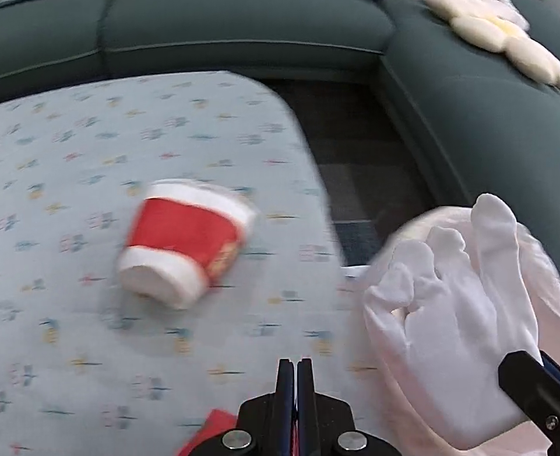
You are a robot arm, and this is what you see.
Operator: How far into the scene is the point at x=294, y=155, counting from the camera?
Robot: 34.6cm
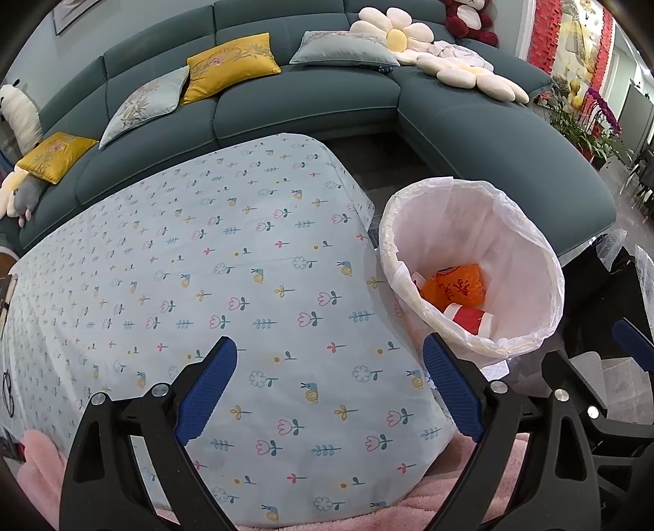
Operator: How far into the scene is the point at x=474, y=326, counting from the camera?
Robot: 31.7cm
